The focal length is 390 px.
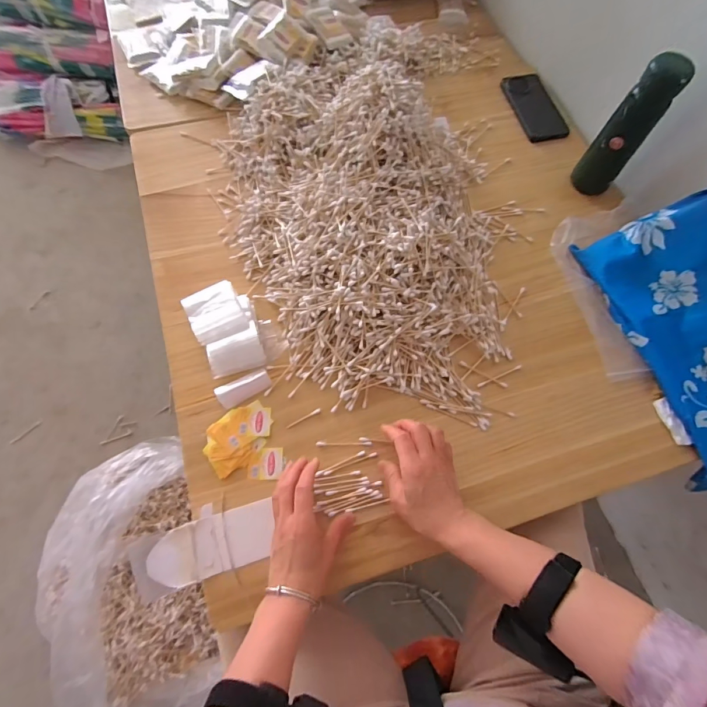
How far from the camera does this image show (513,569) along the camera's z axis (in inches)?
13.72

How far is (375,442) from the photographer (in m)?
0.488

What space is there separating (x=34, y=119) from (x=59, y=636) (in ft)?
4.647

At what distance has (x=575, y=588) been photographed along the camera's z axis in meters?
0.319

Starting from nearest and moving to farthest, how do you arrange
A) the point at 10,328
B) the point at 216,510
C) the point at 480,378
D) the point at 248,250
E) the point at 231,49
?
the point at 216,510, the point at 480,378, the point at 248,250, the point at 231,49, the point at 10,328

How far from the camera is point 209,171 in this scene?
617mm

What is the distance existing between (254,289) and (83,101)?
1.154m

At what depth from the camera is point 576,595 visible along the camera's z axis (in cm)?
31.7

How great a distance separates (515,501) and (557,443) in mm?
92

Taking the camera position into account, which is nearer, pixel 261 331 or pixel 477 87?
pixel 261 331

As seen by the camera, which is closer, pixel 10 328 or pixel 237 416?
pixel 237 416

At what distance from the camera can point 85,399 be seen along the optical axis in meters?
0.977

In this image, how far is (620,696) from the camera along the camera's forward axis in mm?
281

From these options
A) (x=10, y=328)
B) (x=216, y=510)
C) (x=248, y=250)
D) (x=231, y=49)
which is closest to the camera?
(x=216, y=510)

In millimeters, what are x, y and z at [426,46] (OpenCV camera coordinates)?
(135, -563, 728)

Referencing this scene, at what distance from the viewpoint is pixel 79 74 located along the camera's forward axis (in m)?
1.184

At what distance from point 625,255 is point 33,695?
1.426 meters

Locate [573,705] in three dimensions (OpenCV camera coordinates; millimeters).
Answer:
(205, 328, 363)

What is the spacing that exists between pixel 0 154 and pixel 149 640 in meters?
1.495

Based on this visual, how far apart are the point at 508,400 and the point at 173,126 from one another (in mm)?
687

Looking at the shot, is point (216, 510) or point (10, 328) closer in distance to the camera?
point (216, 510)

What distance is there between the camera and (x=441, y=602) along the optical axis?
2.542 feet

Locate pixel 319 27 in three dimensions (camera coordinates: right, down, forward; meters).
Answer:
(-0.057, -0.541, 0.659)
